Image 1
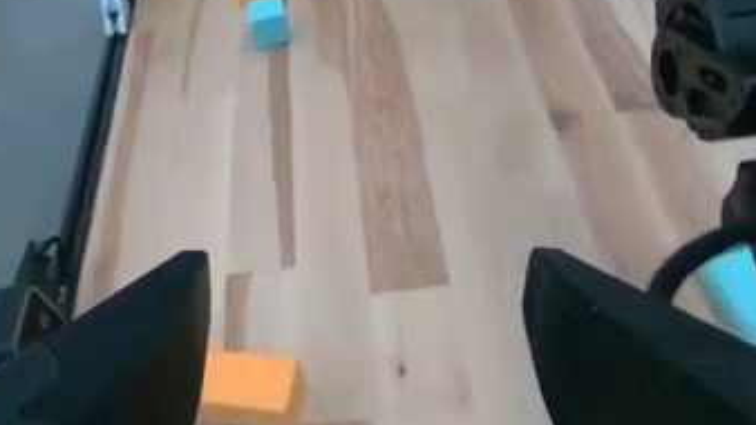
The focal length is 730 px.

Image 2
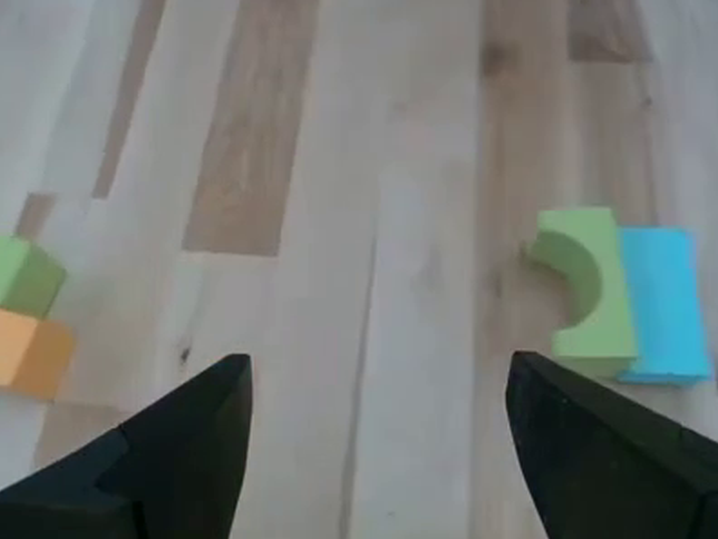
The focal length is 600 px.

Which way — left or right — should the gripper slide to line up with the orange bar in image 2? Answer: left
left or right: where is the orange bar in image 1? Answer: left
